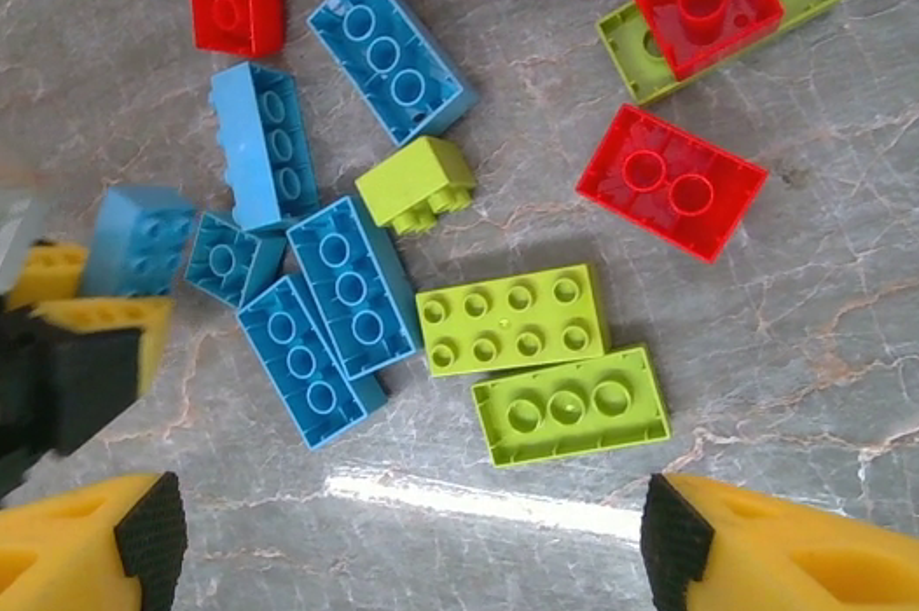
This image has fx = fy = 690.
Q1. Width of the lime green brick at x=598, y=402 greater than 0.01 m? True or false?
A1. true

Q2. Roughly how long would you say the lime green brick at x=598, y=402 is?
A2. ~0.063 m

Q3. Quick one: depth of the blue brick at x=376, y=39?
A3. ~0.251 m

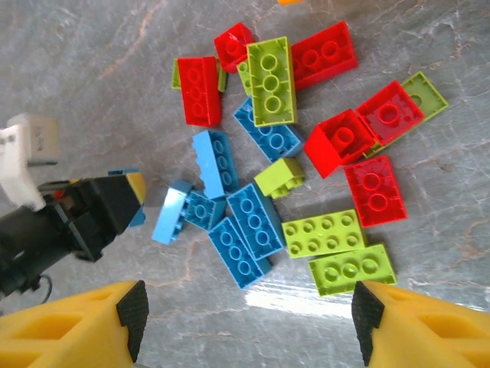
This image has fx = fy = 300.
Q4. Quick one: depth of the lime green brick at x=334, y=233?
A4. ~0.239 m

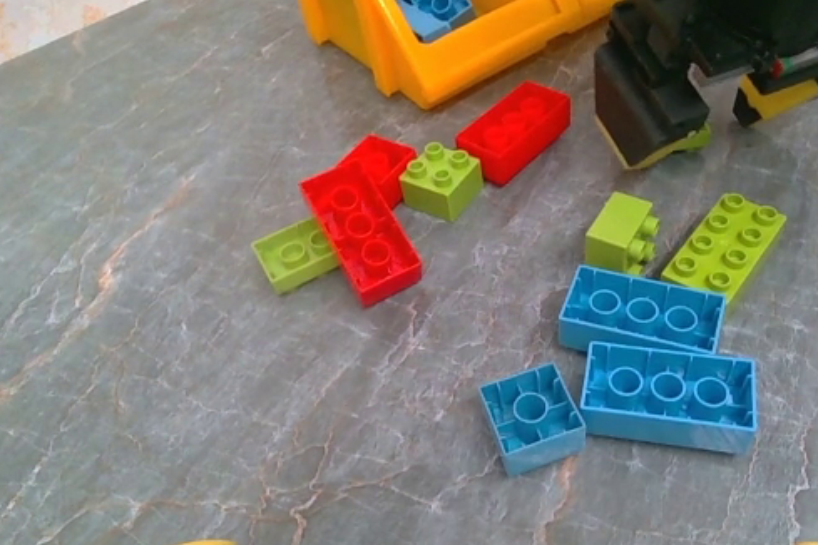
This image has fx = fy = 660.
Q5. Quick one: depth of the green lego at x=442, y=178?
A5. ~0.337 m

